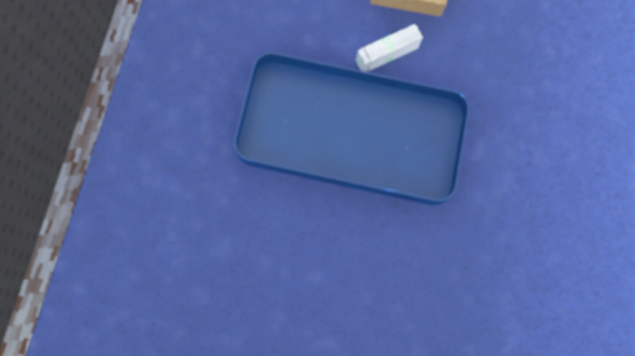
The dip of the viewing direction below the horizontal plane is 79 deg.
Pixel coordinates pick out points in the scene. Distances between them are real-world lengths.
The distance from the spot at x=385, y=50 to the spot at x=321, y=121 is 9.5 centimetres.
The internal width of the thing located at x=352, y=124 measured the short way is 10.9 centimetres.
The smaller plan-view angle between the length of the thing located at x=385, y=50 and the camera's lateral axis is 26 deg.
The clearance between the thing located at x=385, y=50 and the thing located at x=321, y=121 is 0.6 centimetres.
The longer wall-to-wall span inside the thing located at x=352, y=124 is 21.3 centimetres.
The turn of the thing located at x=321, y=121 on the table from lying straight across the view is 12 deg.
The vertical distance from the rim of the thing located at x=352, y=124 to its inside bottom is 2.3 centimetres.
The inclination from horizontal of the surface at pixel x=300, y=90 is 0 deg.
